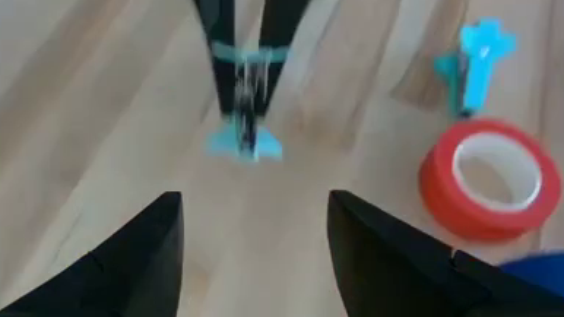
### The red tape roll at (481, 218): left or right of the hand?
Right.

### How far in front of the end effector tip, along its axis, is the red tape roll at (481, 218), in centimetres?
About 10.3 cm.

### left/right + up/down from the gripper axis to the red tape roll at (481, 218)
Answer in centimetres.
11.3 cm to the right, then 6.0 cm down.

